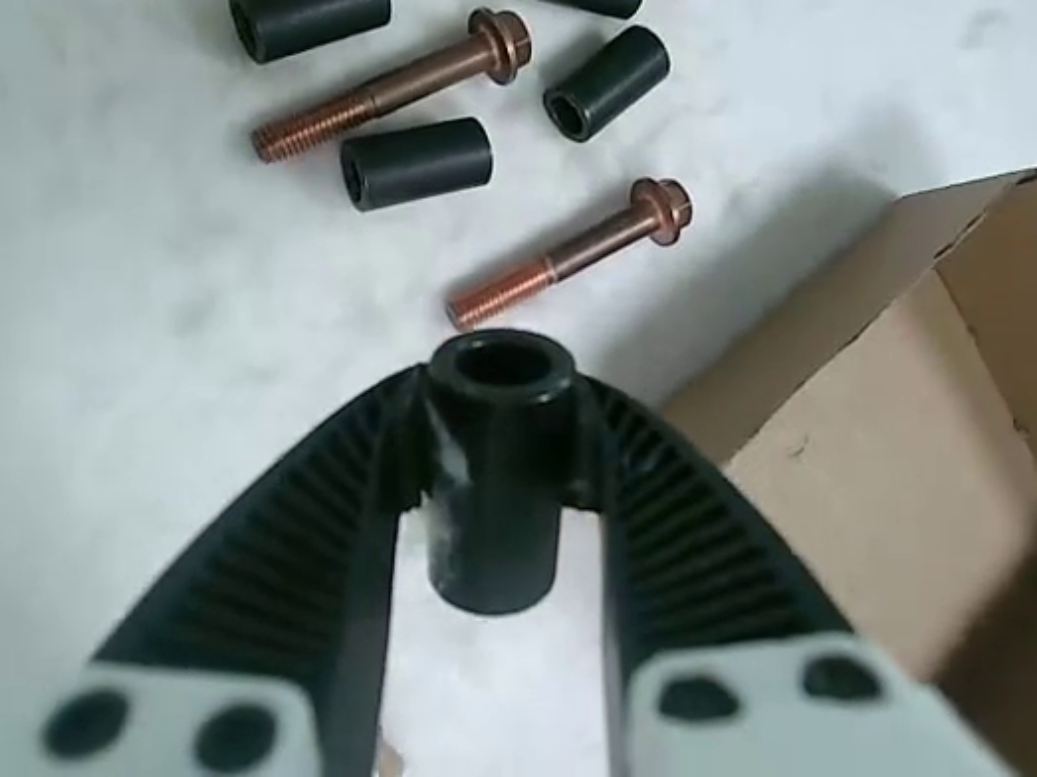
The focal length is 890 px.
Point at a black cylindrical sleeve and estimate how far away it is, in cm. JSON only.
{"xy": [498, 490], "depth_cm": 12.0}
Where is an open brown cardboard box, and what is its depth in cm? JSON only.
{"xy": [895, 423], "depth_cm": 29.5}
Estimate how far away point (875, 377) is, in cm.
29.4
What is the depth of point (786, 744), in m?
0.07
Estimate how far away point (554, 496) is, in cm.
12.5
